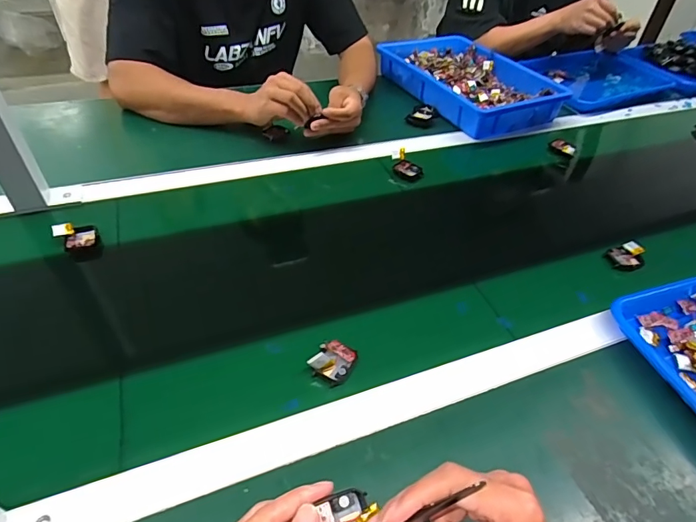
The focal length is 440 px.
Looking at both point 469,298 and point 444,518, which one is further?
point 469,298

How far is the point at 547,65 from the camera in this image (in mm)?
1063

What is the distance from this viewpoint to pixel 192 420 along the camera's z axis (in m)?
0.421

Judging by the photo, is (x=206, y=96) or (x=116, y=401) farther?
(x=206, y=96)

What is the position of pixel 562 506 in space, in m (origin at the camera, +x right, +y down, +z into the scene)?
(0.183, 0.209, 0.369)

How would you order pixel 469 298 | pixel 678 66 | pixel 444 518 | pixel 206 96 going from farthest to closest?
pixel 678 66 > pixel 206 96 > pixel 469 298 > pixel 444 518

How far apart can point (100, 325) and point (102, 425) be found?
15.91 inches

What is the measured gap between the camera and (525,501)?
0.262 meters

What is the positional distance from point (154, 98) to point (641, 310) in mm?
792

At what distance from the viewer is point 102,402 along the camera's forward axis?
1.388ft

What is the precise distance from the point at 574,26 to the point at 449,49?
0.275 m

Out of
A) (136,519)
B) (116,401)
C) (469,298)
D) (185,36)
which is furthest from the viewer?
(185,36)

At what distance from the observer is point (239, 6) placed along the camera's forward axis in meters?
0.861

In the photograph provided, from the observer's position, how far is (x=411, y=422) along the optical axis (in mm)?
418

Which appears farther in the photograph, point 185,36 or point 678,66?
point 678,66

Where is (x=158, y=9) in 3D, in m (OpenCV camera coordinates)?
(-0.335, -0.445, 0.788)

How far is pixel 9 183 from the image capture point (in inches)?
22.42

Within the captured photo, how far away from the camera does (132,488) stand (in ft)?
1.212

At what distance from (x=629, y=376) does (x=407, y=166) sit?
1.414 ft

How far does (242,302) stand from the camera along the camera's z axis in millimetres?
1193

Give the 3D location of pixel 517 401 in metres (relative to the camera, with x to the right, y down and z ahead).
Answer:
(0.168, 0.139, 0.429)

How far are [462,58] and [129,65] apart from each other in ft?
2.298

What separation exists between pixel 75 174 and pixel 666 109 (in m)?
1.231
